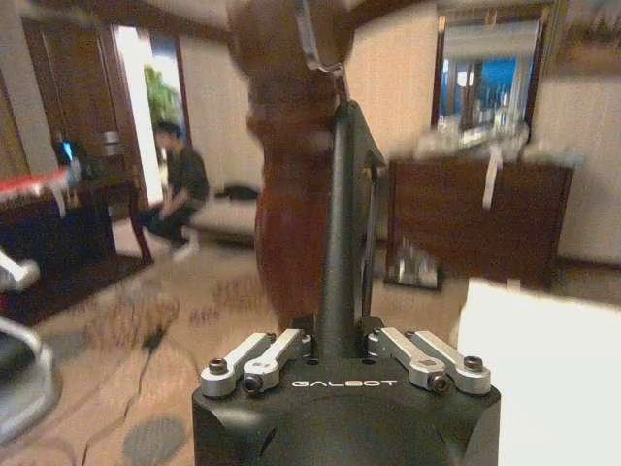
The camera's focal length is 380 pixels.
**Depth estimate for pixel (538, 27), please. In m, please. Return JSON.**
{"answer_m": 2.606}

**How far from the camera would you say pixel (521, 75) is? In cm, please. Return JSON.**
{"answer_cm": 273.3}

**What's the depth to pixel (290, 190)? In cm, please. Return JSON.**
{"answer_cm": 29.6}

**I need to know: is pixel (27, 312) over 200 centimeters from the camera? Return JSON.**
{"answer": true}

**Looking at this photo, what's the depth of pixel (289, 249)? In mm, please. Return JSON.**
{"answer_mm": 305}

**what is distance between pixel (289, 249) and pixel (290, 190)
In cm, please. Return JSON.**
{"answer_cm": 4.6}

